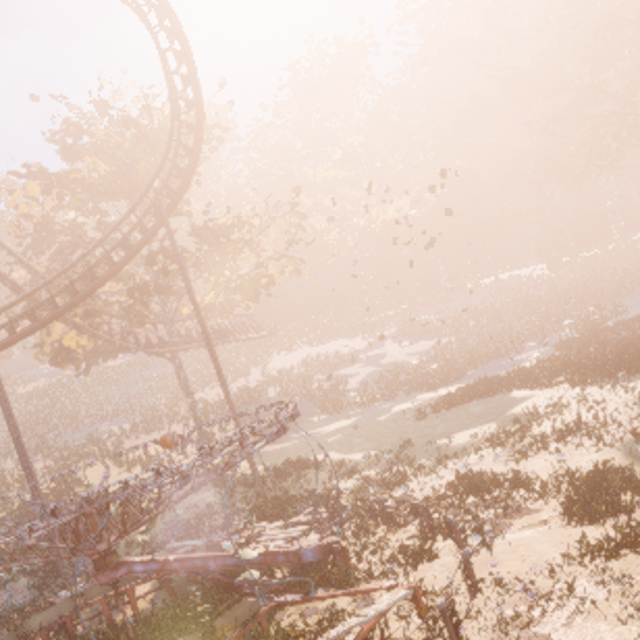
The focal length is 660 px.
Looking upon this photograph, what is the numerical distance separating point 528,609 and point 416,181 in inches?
2334

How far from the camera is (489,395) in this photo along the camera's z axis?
29.1m

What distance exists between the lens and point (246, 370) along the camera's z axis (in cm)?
6178

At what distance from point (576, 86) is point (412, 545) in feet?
169

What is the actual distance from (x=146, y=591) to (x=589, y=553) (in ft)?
44.1

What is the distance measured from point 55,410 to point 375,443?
139 ft

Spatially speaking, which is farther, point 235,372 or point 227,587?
point 235,372

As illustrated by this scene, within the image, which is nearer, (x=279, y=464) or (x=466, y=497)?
(x=466, y=497)

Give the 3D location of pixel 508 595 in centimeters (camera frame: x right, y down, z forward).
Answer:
(300, 461, 1122)

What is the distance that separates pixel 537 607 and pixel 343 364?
132 feet

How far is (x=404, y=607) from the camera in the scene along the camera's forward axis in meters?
11.7

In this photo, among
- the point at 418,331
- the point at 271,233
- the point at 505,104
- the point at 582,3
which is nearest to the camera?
the point at 271,233

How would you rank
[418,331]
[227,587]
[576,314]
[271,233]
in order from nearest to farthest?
[227,587]
[271,233]
[576,314]
[418,331]

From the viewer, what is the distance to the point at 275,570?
52.6 ft

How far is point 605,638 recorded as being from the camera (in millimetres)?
9079

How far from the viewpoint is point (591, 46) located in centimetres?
5949

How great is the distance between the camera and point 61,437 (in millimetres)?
49606

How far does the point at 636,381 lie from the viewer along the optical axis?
2228 cm

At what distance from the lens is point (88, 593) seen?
15815mm

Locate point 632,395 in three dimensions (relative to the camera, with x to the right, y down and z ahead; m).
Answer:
(8.64, 2.34, 20.57)

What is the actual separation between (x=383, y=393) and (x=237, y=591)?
25787mm

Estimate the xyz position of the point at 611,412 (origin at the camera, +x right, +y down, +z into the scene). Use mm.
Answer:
(7716, 2683, 19543)
